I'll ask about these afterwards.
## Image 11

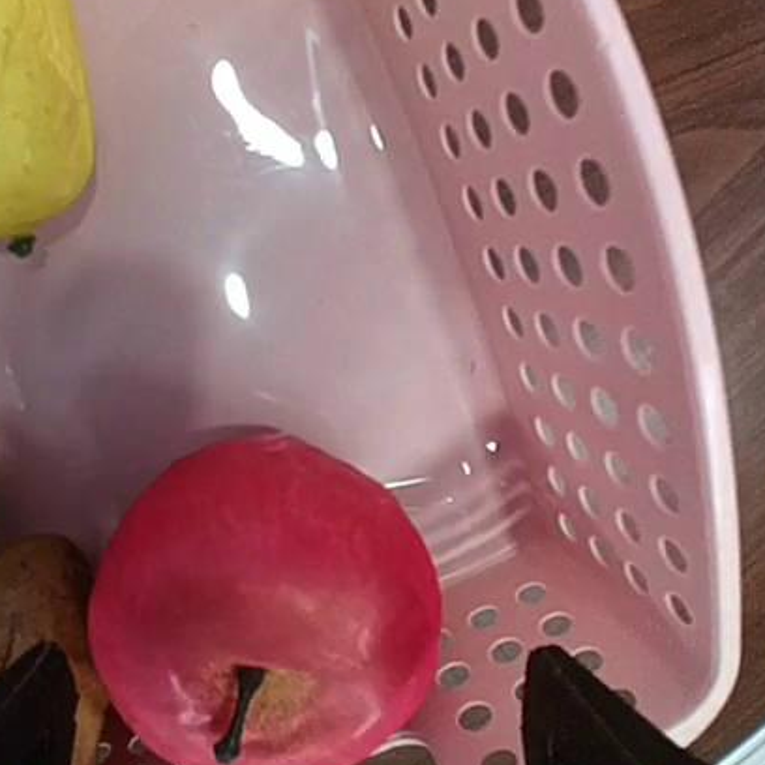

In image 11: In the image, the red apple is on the left.
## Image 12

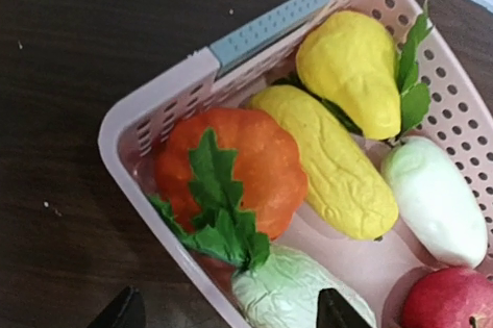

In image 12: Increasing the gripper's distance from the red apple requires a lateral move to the left.
